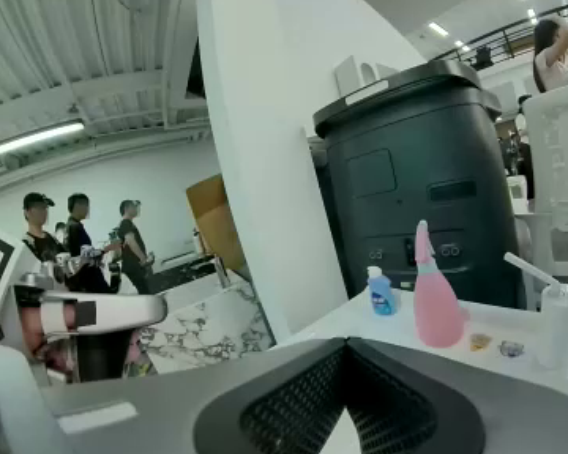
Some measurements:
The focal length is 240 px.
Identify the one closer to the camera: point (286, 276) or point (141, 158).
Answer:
point (286, 276)
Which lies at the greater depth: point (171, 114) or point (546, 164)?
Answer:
point (171, 114)
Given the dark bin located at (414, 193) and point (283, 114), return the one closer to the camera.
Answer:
the dark bin located at (414, 193)
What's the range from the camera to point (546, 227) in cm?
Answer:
38.6 cm
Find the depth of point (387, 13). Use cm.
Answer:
374.9 cm
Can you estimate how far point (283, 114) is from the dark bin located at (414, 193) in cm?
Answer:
45.8 cm
